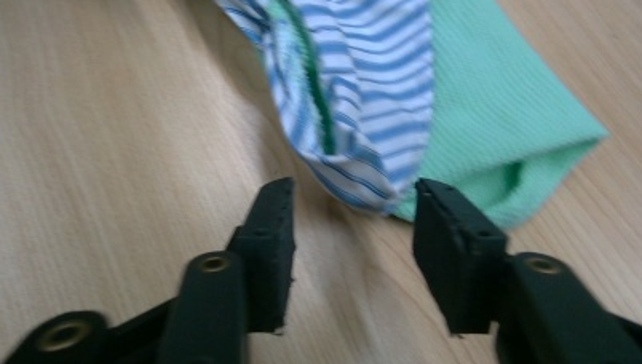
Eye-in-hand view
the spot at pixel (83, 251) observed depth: 111 mm
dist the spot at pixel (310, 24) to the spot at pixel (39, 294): 120 mm
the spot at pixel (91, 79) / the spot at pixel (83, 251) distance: 66 mm
